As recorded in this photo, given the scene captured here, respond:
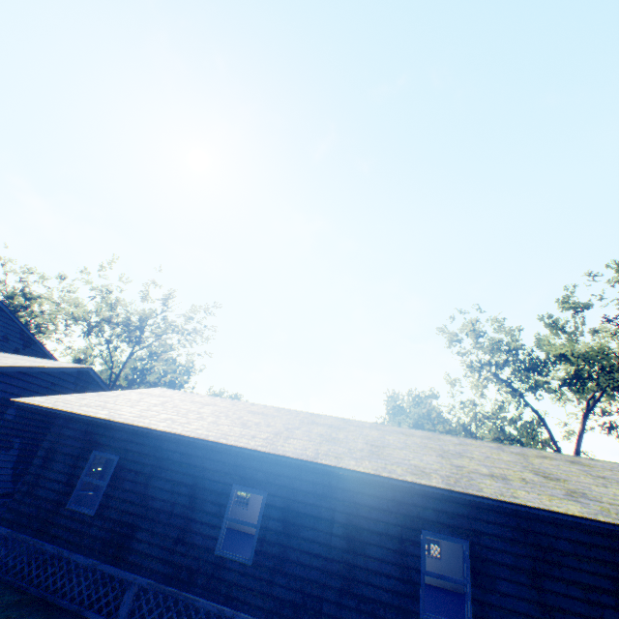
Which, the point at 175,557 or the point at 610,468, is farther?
the point at 610,468

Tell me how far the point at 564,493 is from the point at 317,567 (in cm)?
604

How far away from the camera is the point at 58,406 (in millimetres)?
9703

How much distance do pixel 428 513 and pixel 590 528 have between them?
339cm

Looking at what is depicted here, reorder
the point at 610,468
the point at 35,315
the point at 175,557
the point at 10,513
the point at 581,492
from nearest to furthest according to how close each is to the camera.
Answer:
the point at 581,492 < the point at 175,557 < the point at 10,513 < the point at 610,468 < the point at 35,315

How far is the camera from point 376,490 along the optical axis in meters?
7.99

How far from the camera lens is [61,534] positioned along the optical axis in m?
8.91

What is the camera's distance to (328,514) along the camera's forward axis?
793cm

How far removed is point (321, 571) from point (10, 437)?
13.3 m

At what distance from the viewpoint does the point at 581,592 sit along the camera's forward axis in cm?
641

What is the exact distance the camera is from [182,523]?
333 inches

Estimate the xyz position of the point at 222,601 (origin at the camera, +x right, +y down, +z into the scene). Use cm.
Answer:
(-208, 702, 745)

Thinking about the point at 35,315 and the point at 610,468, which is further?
the point at 35,315

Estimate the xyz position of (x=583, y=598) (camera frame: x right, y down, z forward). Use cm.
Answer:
(564, 594, 637)

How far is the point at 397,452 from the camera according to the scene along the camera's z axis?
9.12m

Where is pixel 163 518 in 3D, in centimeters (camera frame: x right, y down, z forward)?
(-405, 582, 860)

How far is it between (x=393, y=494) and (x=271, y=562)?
3445 mm

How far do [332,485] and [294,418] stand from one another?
173 inches

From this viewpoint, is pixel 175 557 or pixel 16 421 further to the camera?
pixel 16 421

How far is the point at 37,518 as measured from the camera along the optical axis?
9.25 m

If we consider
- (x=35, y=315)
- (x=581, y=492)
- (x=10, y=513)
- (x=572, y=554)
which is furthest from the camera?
(x=35, y=315)

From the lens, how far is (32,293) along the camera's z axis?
52000mm

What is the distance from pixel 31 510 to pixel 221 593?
6.65m
